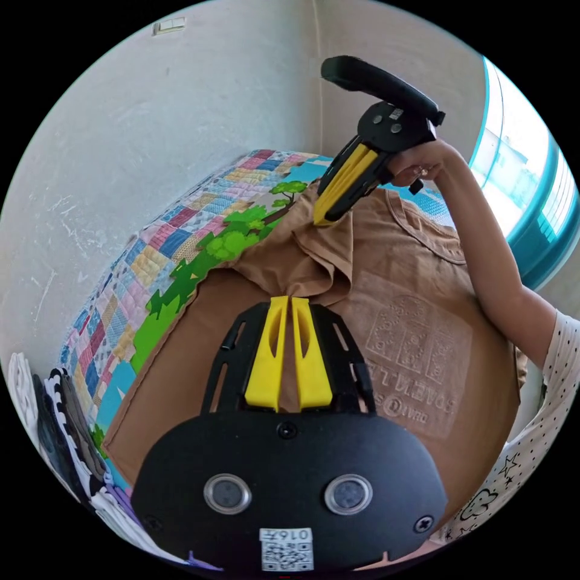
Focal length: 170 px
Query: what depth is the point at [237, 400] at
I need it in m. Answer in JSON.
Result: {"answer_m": 0.059}
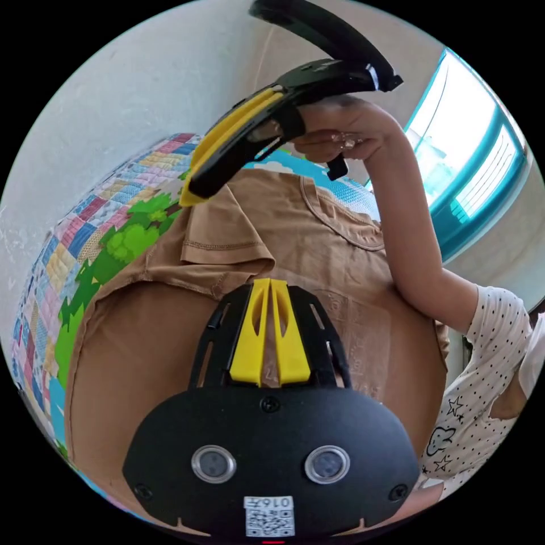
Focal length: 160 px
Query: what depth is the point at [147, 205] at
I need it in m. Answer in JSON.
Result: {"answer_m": 0.313}
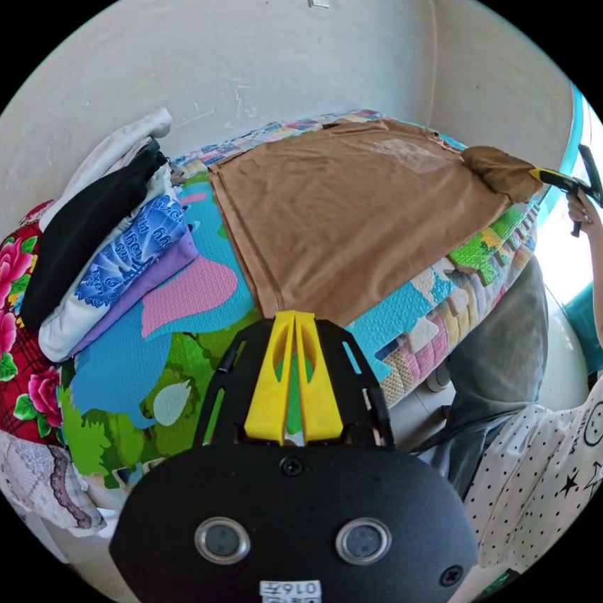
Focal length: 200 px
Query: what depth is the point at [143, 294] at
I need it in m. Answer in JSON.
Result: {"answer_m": 0.261}
